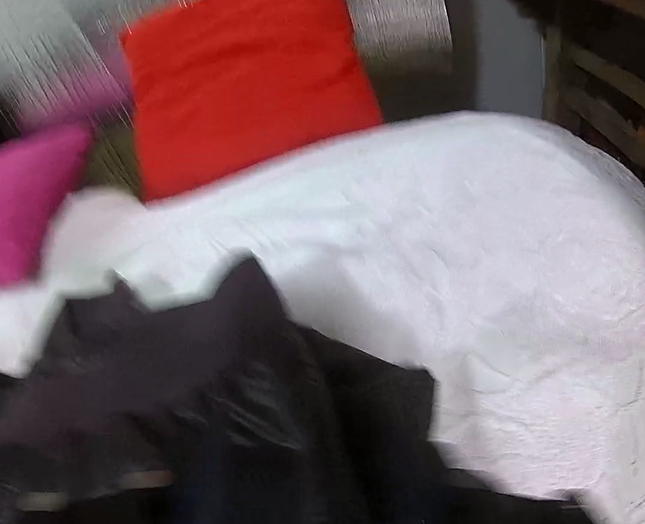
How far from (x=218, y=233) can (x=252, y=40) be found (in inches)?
11.83

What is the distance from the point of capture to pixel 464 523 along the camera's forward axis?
62mm

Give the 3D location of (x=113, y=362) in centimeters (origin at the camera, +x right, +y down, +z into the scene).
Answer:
(-16.7, 7.7, 25.3)

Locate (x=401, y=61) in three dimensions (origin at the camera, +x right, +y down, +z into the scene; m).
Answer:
(0.145, -0.367, 0.585)

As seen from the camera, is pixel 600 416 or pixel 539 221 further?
pixel 539 221

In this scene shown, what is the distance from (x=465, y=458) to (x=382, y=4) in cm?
64.2

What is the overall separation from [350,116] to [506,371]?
1.248 ft

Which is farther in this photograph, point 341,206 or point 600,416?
point 341,206

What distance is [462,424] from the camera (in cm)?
18.0

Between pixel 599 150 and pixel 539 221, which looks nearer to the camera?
pixel 539 221

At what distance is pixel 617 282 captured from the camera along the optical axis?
211 millimetres

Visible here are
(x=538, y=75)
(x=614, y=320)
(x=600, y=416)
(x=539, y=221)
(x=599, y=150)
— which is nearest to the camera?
(x=600, y=416)

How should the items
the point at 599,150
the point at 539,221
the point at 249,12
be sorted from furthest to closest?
the point at 249,12
the point at 599,150
the point at 539,221

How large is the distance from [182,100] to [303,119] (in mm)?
189

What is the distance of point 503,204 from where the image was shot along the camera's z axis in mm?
295

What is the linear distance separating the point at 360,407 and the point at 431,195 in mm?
226

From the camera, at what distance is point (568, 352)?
190mm

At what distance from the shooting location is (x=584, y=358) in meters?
0.184

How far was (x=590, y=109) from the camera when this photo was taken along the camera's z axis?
557mm

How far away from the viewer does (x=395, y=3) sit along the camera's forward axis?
1.652 ft

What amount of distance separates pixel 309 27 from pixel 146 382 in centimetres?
47.8

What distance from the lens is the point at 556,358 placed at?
19.0cm

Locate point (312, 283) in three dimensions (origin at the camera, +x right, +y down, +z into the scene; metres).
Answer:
(-0.008, 0.017, 0.292)
